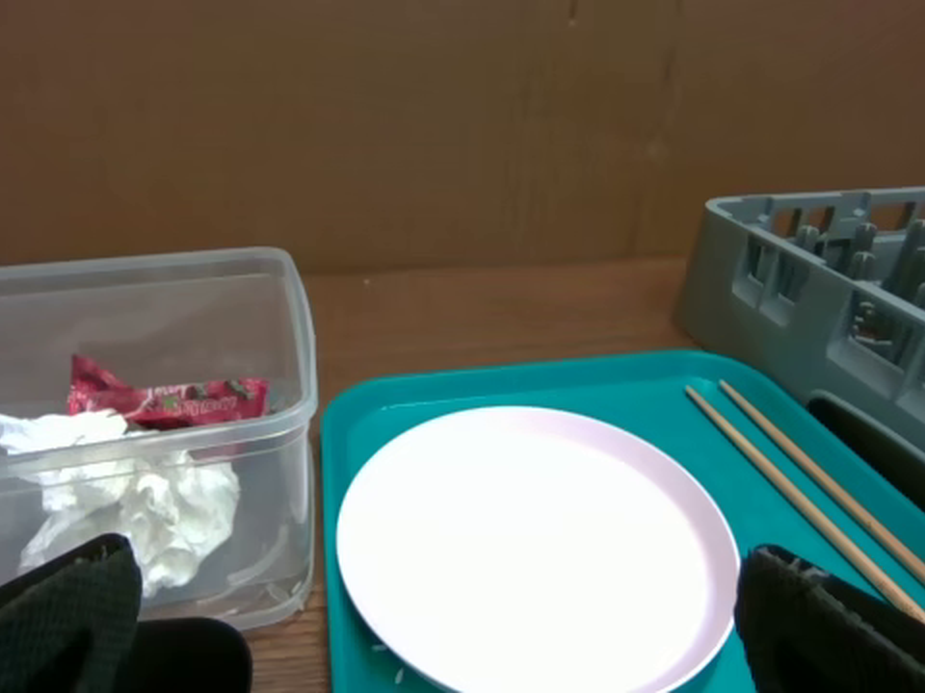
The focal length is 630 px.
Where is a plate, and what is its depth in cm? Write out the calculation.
Location: (540, 555)
Edges: (336, 549), (737, 549)
Apparent size = 737 - 336 = 401 px
Physical size ≈ 18.3 cm
Distance = focal length × physical size / apparent size = 630 × 18.3 / 401 = 28.8 cm
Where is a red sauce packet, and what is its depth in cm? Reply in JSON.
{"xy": [166, 407], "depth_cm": 34.1}
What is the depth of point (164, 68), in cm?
50.7
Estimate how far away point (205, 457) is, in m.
0.226
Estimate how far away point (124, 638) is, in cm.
9.1
